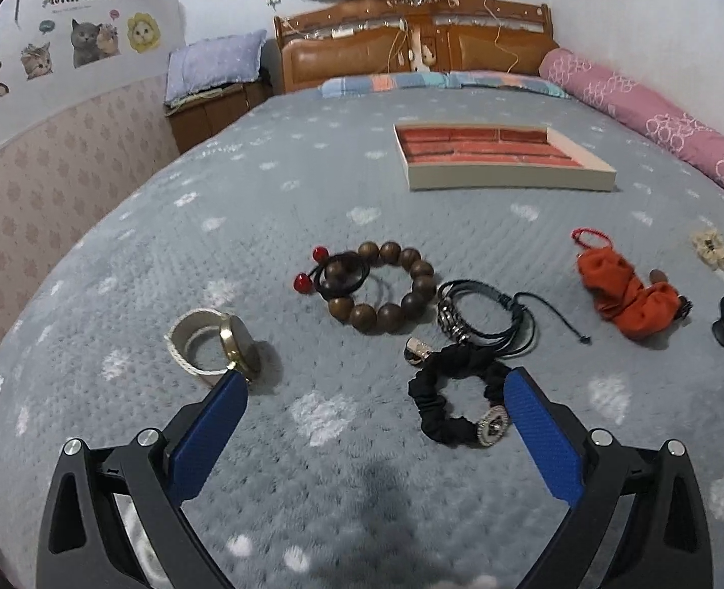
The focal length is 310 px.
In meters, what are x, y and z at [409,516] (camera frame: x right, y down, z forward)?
(0.022, 0.110, 0.125)

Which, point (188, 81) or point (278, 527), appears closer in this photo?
point (278, 527)

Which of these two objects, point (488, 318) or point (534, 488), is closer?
point (534, 488)

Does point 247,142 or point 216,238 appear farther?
point 247,142

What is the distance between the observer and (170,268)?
12.23 inches

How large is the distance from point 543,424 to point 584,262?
0.175 metres

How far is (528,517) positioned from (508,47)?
6.974 feet

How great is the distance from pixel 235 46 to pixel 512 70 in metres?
1.674

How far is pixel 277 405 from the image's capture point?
0.185 m

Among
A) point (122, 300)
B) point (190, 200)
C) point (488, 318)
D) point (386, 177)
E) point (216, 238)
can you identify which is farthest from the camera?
point (190, 200)

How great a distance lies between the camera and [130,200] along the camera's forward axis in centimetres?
57.5

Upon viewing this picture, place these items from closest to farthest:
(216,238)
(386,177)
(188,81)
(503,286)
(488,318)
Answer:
(488,318) → (503,286) → (216,238) → (386,177) → (188,81)

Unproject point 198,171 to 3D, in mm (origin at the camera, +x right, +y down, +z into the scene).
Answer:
(-377, -276, 606)

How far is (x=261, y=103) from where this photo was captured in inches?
62.07

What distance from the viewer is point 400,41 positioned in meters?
1.385

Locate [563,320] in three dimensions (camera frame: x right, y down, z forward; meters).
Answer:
(0.152, 0.021, 0.202)

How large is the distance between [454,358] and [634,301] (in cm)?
15.3

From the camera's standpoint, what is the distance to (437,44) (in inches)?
54.21

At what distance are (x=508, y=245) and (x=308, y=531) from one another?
28.1 cm

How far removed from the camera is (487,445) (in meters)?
0.147

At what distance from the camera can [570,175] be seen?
341 mm

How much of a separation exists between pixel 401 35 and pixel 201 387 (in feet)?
6.579

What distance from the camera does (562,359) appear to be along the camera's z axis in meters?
0.180
